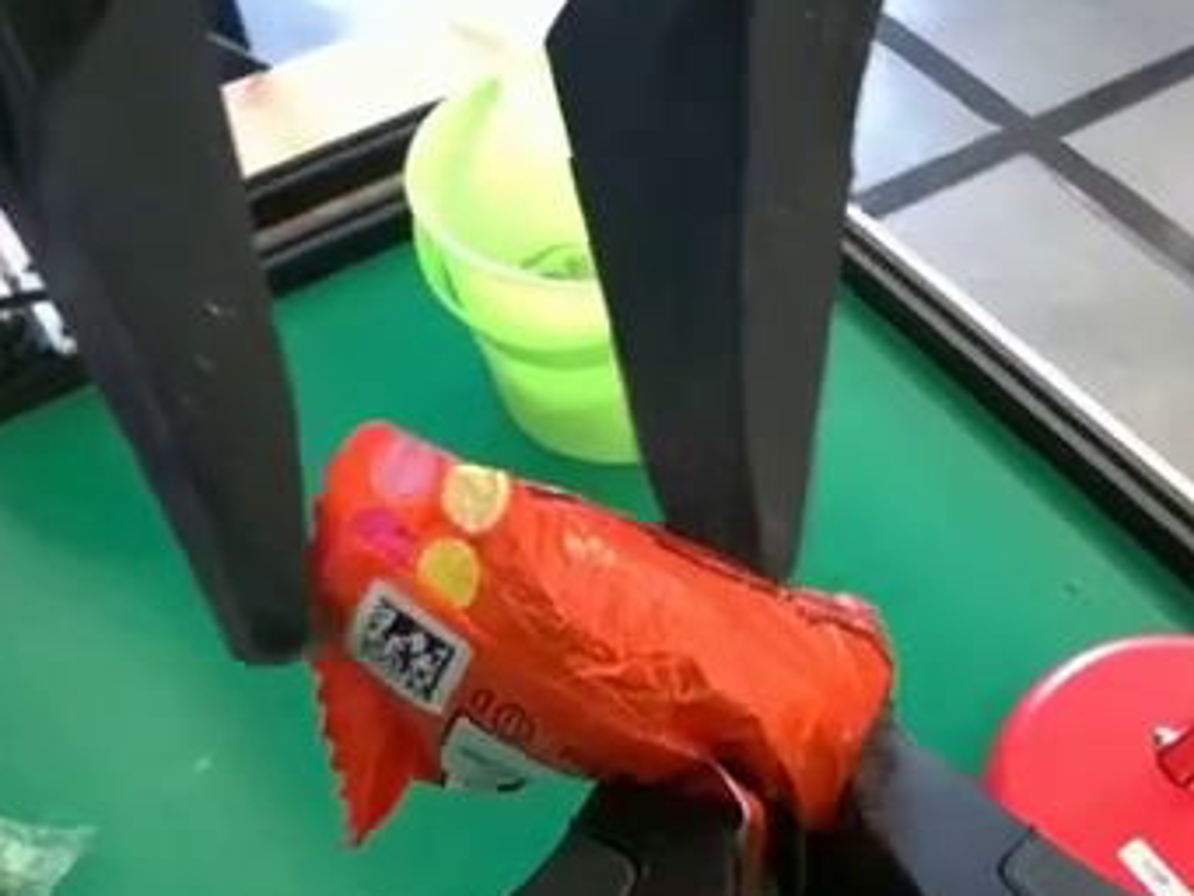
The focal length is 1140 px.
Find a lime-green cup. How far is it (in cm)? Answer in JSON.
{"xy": [477, 127], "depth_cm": 46.2}
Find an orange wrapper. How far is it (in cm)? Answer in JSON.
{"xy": [547, 645], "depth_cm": 7.5}
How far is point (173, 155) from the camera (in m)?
0.075
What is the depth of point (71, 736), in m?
0.424
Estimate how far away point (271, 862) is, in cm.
39.5
